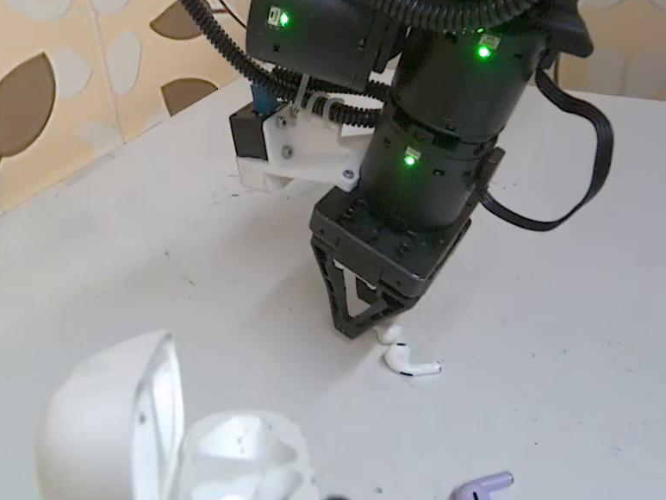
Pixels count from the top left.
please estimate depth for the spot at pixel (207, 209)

approximately 52.9 centimeters

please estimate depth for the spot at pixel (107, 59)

approximately 65.1 centimeters

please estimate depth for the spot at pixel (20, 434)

approximately 34.4 centimeters

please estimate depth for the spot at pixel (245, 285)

approximately 43.9 centimeters

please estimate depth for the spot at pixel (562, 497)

approximately 29.9 centimeters

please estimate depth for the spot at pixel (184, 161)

approximately 60.9 centimeters

